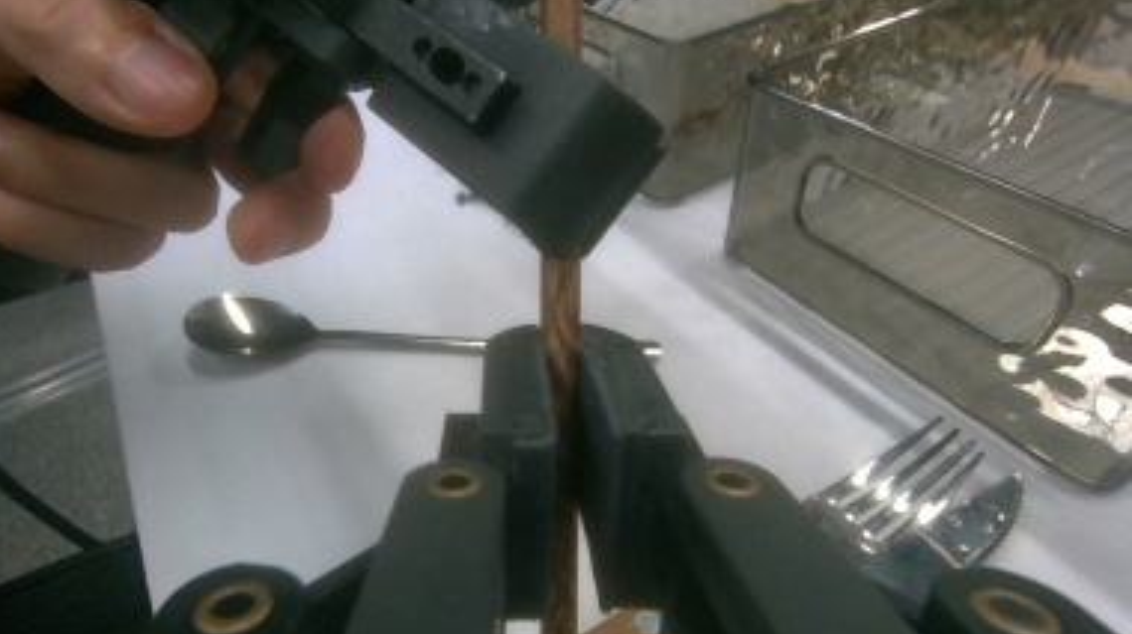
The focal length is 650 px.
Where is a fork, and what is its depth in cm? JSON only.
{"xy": [892, 495], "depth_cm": 18.9}
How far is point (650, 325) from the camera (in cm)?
25.0
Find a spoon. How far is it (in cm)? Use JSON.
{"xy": [248, 325], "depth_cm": 25.8}
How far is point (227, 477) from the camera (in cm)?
21.6
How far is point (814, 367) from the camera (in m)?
0.228
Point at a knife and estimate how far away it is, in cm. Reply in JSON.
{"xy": [948, 546], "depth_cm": 17.2}
